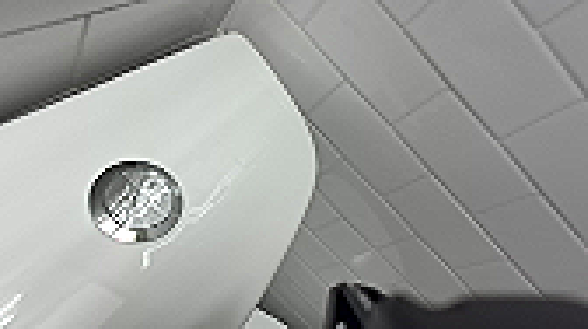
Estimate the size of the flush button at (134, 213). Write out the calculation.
Physical size ~ 5.6 cm
Edge pixels: (134, 162), (134, 243)
Size in the image = 243 - 162 = 81 px
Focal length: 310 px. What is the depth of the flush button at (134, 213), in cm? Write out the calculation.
Depth = focal length * physical size / size in the image = 310 * 5.6 / 81 = 21.4 cm
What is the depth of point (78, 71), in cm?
24.4
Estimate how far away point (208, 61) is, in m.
0.311
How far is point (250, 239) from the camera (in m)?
0.247
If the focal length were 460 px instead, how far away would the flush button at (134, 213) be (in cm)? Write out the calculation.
Depth = focal length * physical size / size in the image = 460 * 5.6 / 81 = 31.8 cm
